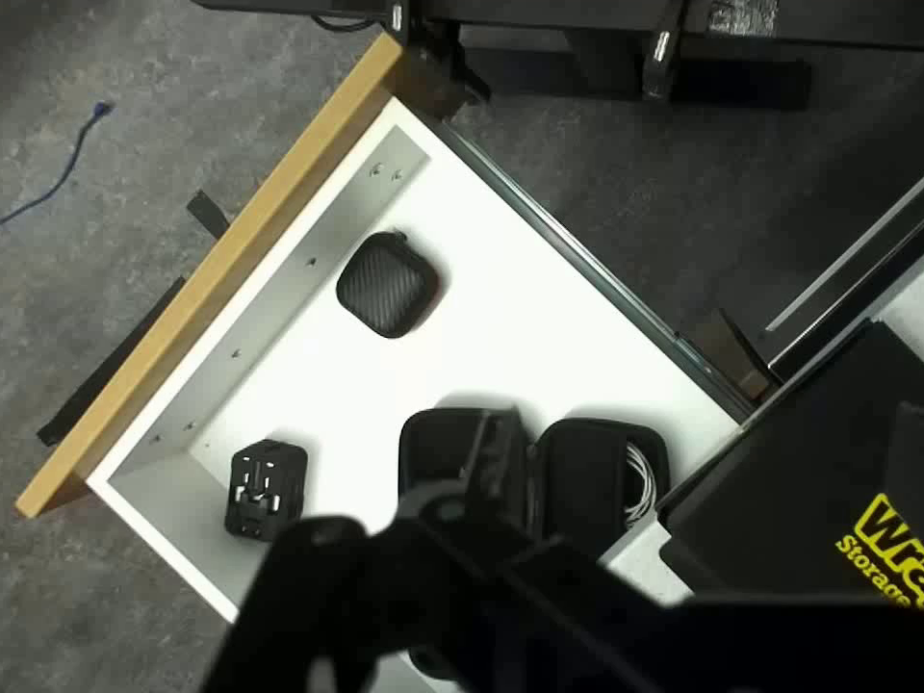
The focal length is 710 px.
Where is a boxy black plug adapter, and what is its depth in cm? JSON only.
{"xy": [264, 489], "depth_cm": 61.5}
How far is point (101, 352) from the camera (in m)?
1.45
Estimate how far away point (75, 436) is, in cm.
52.7
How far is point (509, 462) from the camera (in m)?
0.14
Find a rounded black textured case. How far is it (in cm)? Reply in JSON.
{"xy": [391, 286], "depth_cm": 57.1}
